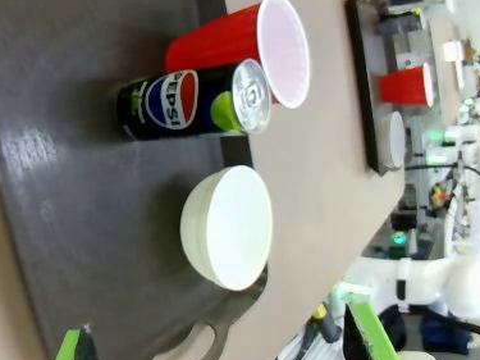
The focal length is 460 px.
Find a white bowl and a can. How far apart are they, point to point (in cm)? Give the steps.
White bowl: pixel (227, 223), depth ≈ 39.8 cm
Can: pixel (227, 99), depth ≈ 29.6 cm
Gap across the image ≈ 9.7 cm
Depth gap = 39.8 − 29.6 = 10.2 cm
Distance = √(gap across the image² + depth gap²) = √(9.7² + 10.2²) = 14.1 cm
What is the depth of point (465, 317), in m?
0.901
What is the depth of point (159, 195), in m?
0.405
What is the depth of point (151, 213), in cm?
39.6
